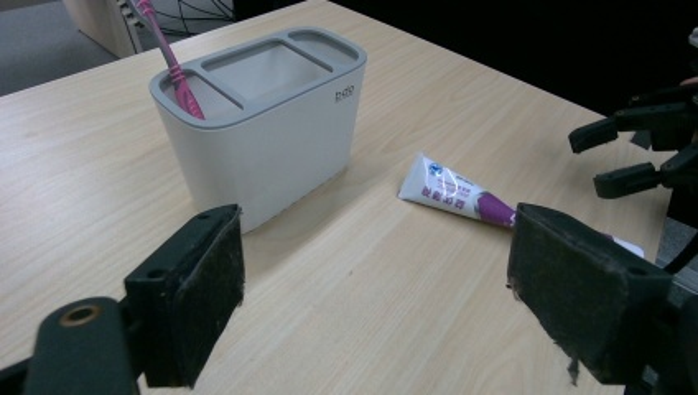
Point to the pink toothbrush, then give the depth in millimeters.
(186, 96), 236mm
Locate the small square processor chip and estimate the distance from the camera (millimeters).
no small square processor chip in this image
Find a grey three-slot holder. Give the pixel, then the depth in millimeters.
(265, 134), 232mm
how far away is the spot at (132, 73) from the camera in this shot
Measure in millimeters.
432
